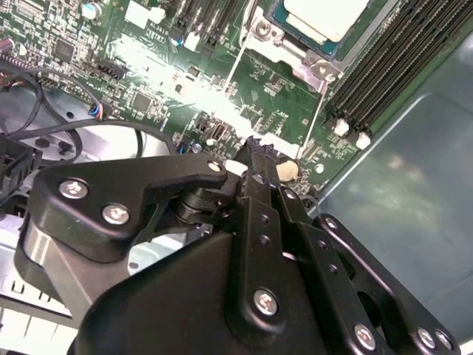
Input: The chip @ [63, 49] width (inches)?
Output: Approx. 0.5 in.
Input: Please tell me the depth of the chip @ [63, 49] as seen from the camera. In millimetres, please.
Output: Approx. 194 mm.
